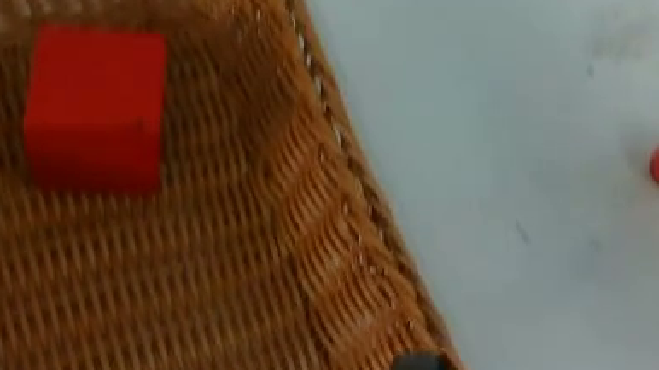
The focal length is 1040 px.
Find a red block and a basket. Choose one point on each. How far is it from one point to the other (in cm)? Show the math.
Red block: pixel (94, 115), depth ≈ 40.4 cm
Basket: pixel (173, 355), depth ≈ 41.6 cm
Gap across the image ≈ 9.9 cm
Depth gap = 41.6 - 40.4 = 1.2 cm
Distance = √(gap across the image² + depth gap²) = √(9.9² + 1.2²) = 10.0 cm
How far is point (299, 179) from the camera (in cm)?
45.1
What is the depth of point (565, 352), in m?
0.48
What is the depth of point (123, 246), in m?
0.44
